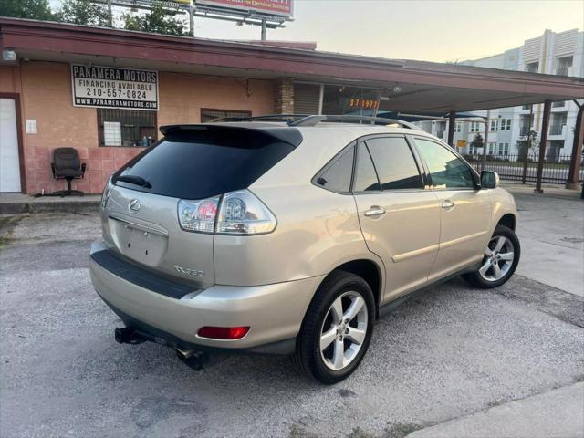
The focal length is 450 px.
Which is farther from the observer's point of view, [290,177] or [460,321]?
[460,321]

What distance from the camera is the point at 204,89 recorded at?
11.7 m

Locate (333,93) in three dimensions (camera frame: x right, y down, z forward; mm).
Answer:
(1219, -3683, 13172)

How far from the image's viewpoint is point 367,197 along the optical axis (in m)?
3.13

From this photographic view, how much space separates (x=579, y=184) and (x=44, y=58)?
20.0 m

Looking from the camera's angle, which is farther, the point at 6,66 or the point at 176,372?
the point at 6,66

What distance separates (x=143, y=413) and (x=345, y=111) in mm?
11483

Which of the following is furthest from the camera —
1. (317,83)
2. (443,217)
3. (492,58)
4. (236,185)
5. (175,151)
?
(492,58)

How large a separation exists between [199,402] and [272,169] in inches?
60.4

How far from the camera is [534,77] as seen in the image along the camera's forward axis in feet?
44.9

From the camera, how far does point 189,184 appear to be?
265cm

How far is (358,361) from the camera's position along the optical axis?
10.4 feet

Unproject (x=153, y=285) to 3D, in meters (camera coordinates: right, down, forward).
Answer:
(-0.81, 0.39, 2.63)

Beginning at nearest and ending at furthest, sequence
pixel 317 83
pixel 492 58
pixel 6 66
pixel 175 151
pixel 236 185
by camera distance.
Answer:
pixel 236 185
pixel 175 151
pixel 6 66
pixel 317 83
pixel 492 58

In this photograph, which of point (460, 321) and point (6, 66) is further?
point (6, 66)

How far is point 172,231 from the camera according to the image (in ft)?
8.39

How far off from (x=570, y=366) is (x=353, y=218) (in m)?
2.10

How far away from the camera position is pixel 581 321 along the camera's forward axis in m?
4.25

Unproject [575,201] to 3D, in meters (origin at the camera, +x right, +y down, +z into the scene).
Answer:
(8.77, -0.55, 13.89)

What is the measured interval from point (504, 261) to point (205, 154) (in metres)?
3.95

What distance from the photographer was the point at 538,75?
1370 centimetres

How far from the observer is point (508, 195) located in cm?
515

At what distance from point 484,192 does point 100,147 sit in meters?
9.38
